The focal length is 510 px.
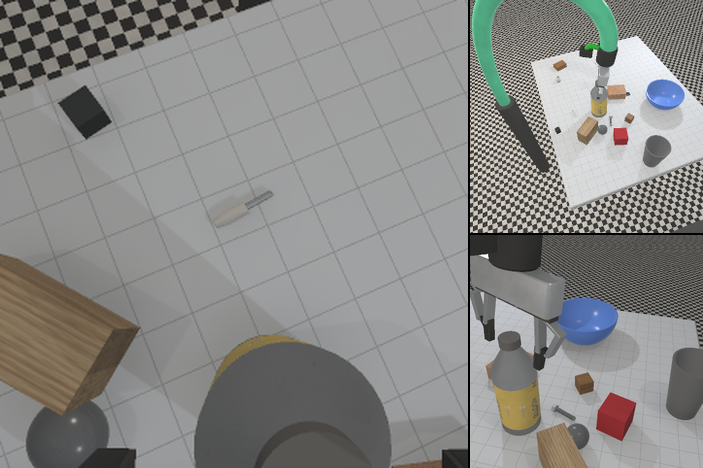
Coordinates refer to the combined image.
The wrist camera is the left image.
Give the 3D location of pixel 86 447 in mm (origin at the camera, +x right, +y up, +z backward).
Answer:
(-71, -103, -254)

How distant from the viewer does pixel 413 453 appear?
284 mm

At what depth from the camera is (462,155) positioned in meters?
0.313

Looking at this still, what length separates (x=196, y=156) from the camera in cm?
31.4

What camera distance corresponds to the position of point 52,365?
232mm

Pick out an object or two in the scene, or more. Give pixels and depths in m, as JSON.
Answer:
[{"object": "bottle", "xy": [300, 450], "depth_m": 0.121}, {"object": "plug", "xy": [239, 210], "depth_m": 0.300}, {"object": "cube", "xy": [85, 112], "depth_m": 0.300}, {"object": "ball", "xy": [66, 439], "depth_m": 0.251}, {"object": "block", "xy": [21, 328], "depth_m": 0.234}]

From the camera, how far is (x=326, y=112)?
318mm

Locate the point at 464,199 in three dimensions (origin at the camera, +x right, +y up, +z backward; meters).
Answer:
(0.143, 0.021, -0.308)

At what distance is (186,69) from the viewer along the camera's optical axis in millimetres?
324

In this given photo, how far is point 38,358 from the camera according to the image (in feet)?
0.761

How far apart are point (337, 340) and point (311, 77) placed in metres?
0.164

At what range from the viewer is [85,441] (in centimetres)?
25.4

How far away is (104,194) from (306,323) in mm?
142
